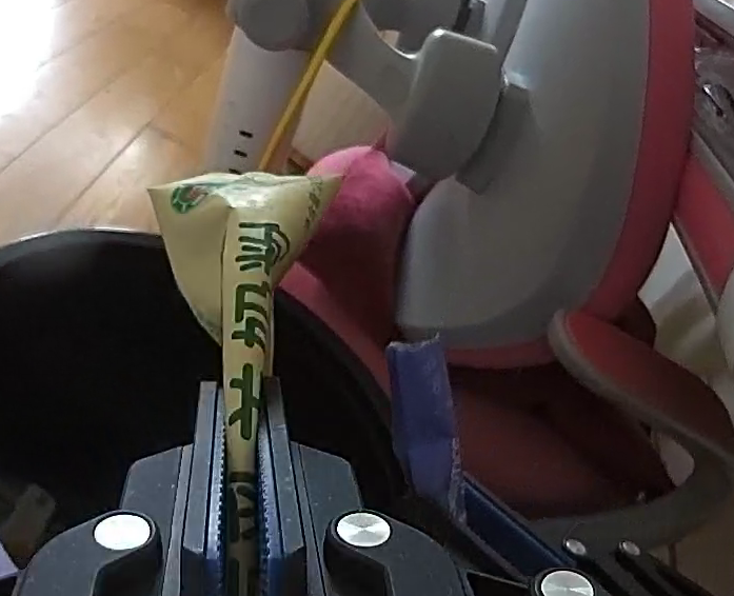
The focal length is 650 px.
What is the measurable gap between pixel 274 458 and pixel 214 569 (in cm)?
2.2

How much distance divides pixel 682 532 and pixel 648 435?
86mm

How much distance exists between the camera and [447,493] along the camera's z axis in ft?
0.609

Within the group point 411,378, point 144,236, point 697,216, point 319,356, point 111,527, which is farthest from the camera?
point 319,356

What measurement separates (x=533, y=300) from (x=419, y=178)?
0.718 feet

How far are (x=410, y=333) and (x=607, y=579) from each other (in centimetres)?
28.8

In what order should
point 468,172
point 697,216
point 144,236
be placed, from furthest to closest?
1. point 468,172
2. point 144,236
3. point 697,216

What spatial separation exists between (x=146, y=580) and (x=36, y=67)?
4.094ft

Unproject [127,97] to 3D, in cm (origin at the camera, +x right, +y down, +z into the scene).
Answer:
(-45.9, -39.4, 117.0)

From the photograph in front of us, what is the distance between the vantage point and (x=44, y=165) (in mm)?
924

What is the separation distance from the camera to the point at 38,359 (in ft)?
1.071

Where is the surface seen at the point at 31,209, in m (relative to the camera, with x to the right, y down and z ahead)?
(-0.485, -0.128, 0.852)

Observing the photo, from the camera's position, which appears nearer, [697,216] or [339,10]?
[697,216]

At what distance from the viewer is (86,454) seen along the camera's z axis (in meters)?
0.430

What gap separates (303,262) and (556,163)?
19.3 cm

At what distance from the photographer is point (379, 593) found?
0.237 ft

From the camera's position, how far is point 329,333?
0.374m

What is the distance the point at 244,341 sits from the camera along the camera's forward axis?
0.110 meters

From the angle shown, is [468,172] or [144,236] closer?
[144,236]

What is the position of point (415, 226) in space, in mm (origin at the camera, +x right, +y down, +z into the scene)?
(39, -56, 520)

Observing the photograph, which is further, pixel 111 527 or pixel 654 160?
pixel 654 160

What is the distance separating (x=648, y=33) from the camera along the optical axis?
0.939ft

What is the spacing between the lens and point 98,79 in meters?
1.149
